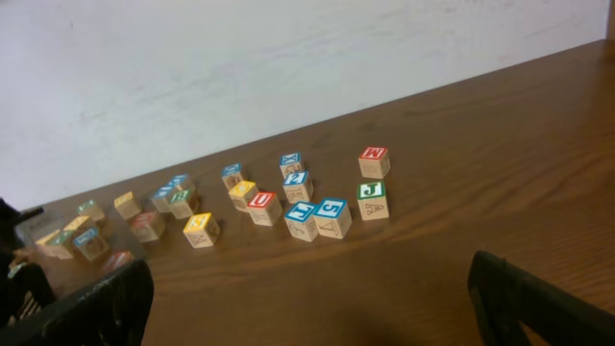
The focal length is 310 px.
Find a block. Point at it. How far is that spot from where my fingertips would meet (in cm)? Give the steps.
Where the fingertips would meet: at (304, 286), depth: about 9.5 cm
Block: at (375, 162), depth: about 39.9 cm
Forward = object depth - fingertip depth = 39.9 - 9.5 = 30.4 cm
Right of the fingertips: about 9.0 cm
Down from the fingertips: about -4.6 cm
Distance = sqrt(forward^2 + right^2 + down^2) = sqrt(30.4^2 + 9.0^2 + (-4.6)^2) = 32.0 cm
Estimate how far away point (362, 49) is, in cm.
56.3
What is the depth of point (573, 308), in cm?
6.2
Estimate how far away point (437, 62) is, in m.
0.584
